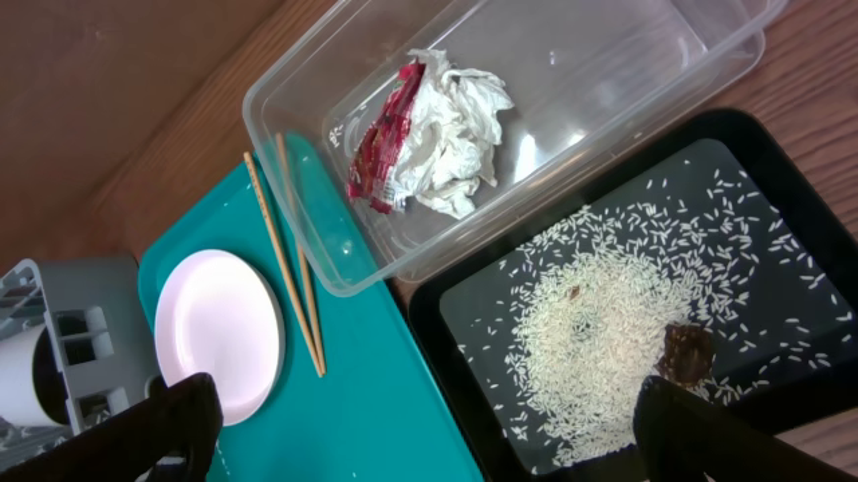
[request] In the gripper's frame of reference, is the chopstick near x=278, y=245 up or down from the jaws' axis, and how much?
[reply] The TCP, moving up or down in the gripper frame to center on the chopstick near x=278, y=245, needs to go 4.6 in down.
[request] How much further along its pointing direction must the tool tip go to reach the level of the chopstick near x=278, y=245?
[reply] The approach depth from the fingertips to the chopstick near x=278, y=245 is about 12.7 in.
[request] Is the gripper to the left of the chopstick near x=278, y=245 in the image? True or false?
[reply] false
